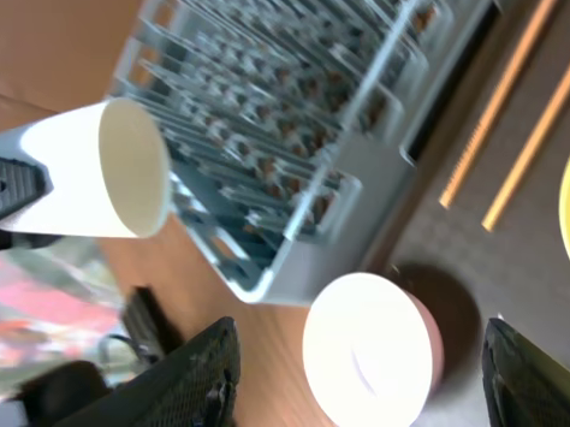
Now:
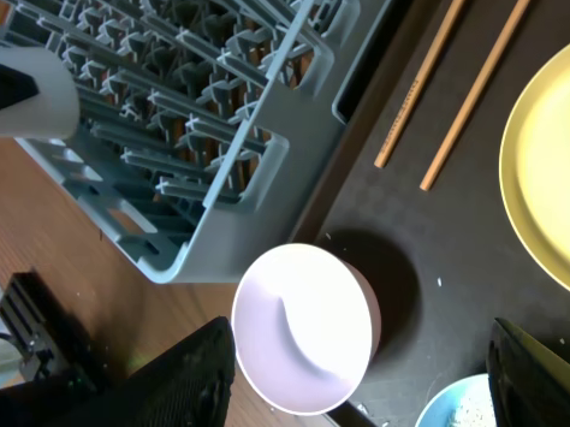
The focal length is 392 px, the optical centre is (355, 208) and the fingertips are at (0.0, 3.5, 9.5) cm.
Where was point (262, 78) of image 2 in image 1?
[338, 123]
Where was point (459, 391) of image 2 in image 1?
out of view
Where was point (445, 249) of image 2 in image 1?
[508, 288]
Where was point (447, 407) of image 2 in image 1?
out of view
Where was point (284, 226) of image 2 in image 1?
[356, 258]
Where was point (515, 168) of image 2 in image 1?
out of view
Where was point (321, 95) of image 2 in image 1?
[391, 139]
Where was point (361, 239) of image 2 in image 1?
[426, 273]
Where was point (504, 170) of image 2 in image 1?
[566, 204]
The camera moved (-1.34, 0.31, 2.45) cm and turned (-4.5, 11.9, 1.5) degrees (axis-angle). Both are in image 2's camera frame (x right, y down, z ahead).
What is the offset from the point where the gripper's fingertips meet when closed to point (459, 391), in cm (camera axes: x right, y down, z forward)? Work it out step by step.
Same point in image 1: out of view, so can't triangulate
Depth by eye ≈ 24.8 cm
Right of the camera = (x - centre x) * depth / focal length = (459 - 355) * 24.8 / 392 = 6.6 cm
Down from the camera = (y - centre y) * depth / focal length = (391 - 208) * 24.8 / 392 = 11.6 cm
From the fingertips = (right, down, depth) - fingertips = (6.6, 11.6, 24.8) - (0.0, 3.5, 9.5) = (6.6, 8.1, 15.3) cm
Would the fingertips close on that exact spot? no
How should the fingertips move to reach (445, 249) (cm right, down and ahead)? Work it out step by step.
Same point in image 1: (508, 288)
Lens distortion: small
Corrected for the turn = (508, 288) rotated by (4.5, -11.9, -1.5) degrees = (420, 250)
Shift in x = 420 - 445 = -25 px
Pixels from centre = 420 - 355 = 65 px
Depth = (focal length * move right - pixels from centre * move ahead) / shift = (392 * (-1.34) - 65 * 2.45) / (-25) = (-525.28 - 159.25) / (-25) = -684.53 / (-25) = 27.4 cm
Right of the camera = (x - centre x) * depth / focal length = (445 - 355) * 27.4 / 392 = 6.3 cm
Down from the camera = (y - centre y) * depth / focal length = (249 - 208) * 27.4 / 392 = 2.9 cm
From the fingertips = (right, down, depth) - fingertips = (6.3, 2.9, 27.4) - (0.0, 3.5, 9.5) = (6.3, -0.6, 17.9) cm
Would the fingertips close on that exact spot? no
